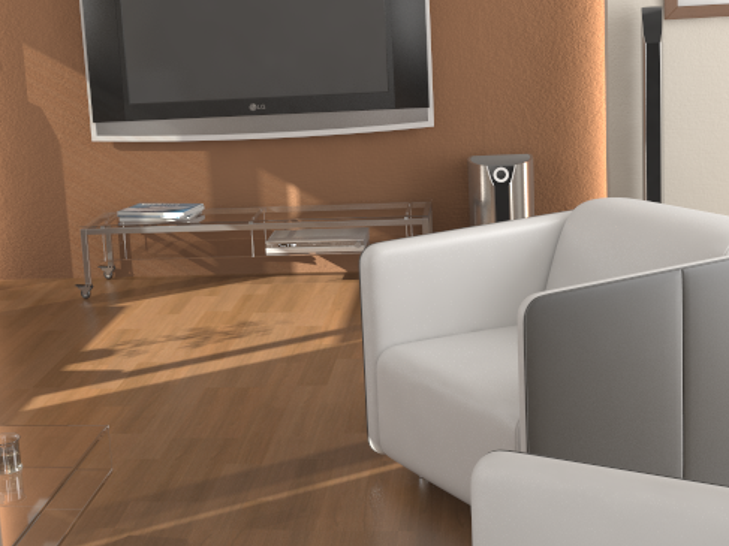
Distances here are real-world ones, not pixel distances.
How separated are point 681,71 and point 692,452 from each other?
2698 millimetres

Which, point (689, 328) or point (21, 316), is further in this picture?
point (21, 316)

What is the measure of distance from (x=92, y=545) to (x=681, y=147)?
3.35m

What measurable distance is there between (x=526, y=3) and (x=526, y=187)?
83 centimetres

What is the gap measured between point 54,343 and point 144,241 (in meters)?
1.15

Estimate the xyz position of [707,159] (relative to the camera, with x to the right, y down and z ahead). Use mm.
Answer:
(1446, -485, 5746)

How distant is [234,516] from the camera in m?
3.53

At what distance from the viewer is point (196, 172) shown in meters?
6.21

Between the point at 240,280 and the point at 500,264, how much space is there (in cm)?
252

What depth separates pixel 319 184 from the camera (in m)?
6.17

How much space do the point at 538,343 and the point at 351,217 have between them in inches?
109

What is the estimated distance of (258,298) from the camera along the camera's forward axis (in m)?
5.82

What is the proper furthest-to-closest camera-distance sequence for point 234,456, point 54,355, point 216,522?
point 54,355 → point 234,456 → point 216,522

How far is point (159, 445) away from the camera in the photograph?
4.08 meters

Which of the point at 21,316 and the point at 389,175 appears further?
the point at 389,175

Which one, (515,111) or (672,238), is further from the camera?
(515,111)

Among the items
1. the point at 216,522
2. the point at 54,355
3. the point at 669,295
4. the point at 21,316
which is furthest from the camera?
the point at 21,316

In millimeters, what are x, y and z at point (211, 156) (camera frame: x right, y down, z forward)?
(-717, -548, 6185)

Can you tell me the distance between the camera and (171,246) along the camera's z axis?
6.13m

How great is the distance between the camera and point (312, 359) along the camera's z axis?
489 centimetres

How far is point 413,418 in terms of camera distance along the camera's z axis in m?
3.53

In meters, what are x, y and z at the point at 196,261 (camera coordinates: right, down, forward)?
(-0.80, -0.06, 6.31)

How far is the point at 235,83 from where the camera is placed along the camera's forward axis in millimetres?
5999
